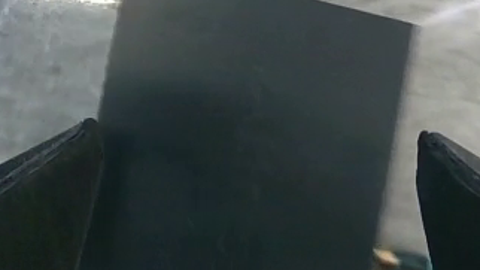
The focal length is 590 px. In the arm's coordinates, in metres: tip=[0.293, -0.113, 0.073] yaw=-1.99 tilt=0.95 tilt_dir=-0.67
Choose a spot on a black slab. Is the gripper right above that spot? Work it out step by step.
Black slab: at (251, 105)
Spot straight below the gripper: (226, 132)
Error right in the image: about 0.007 m
Error up in the image: about 0.009 m
Image right, in the arm's axes = (cos(yaw), sin(yaw)) = (cos(-1.99), sin(-1.99)) = (-0.407, -0.913)
Image up, in the arm's axes = (-sin(yaw), cos(yaw)) = (0.913, -0.407)
Move = error right * image right + error up * image up = 0.007 * (-0.407, -0.913) + 0.009 * (0.913, -0.407) = (0.005, -0.010) m
New position = tip + move = (0.293, -0.113) + (0.005, -0.010) = (0.298, -0.123) m
Length of the move = sqrt(0.005^2 + (-0.010)^2) = 0.011 m
Lined up (within 0.02 m)? 0.011 < 0.02, so yes
